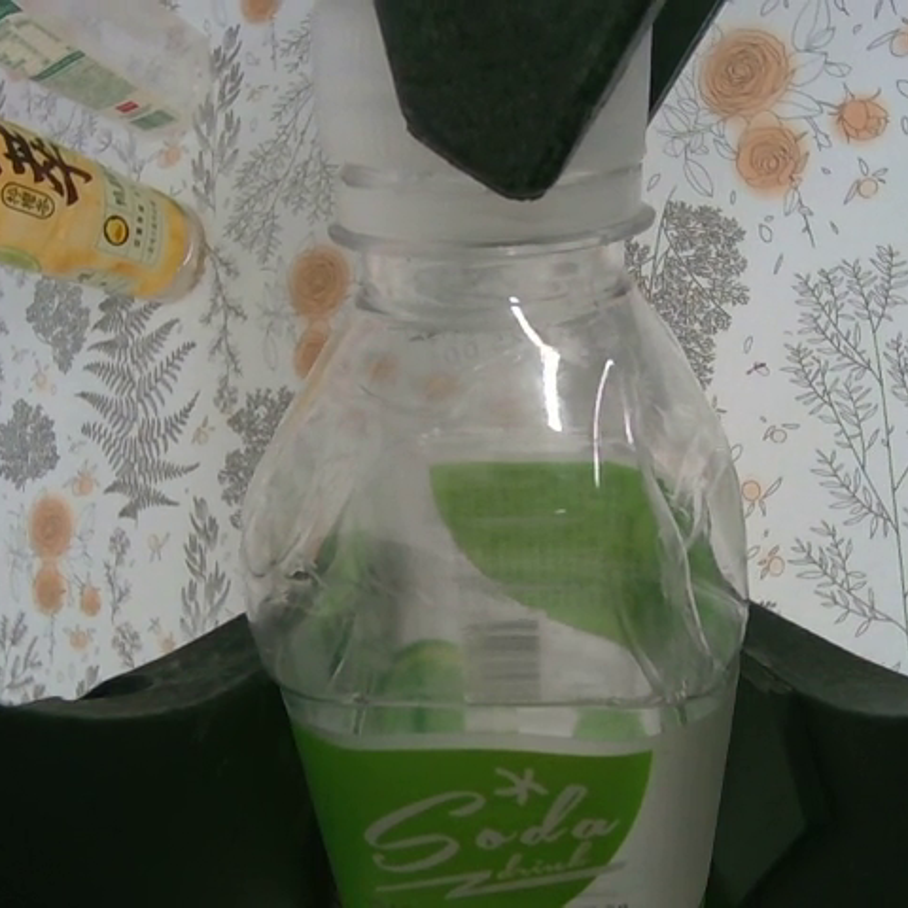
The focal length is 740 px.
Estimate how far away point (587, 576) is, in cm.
7.3
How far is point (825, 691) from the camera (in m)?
0.073
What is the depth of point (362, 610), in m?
0.075
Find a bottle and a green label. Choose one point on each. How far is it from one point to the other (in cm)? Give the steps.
Bottle: pixel (492, 515), depth ≈ 7.3 cm
Green label: pixel (426, 827), depth ≈ 7.6 cm
Difference in the image plane ≈ 3.3 cm
Depth difference = 7.6 − 7.3 = 0.3 cm
Total distance = √(difference in the image plane² + depth difference²) = √(3.3² + 0.3²) = 3.3 cm
